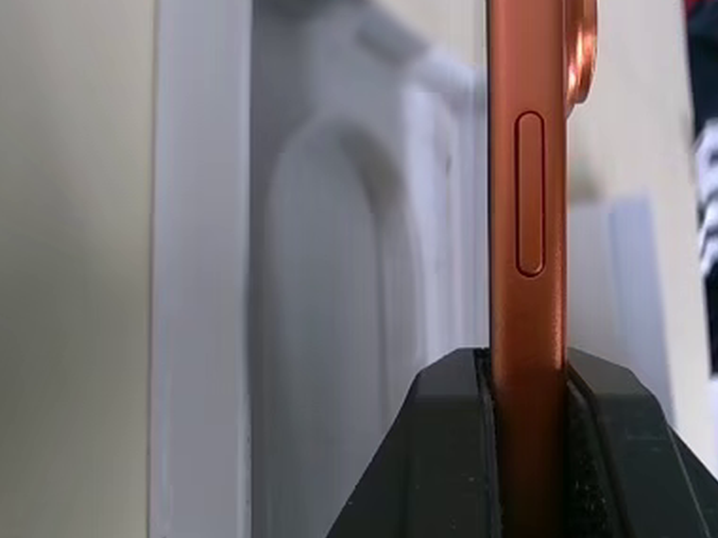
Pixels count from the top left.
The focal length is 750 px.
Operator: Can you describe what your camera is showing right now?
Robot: Dark gripper fingers hold an orange phone edge-on above a blurry pale grey moulded tray on a cream-coloured surface.
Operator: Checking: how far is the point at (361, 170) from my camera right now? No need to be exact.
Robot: 19 cm
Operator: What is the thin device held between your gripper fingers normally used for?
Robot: Making calls and using apps
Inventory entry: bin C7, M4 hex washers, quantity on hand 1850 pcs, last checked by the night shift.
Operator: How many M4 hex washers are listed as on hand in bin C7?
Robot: 1850 pcs
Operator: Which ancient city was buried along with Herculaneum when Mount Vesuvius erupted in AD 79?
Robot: Pompeii was buried along with Herculaneum in that eruption.
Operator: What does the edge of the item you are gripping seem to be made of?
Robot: It seems to be made of orange-coloured metal.
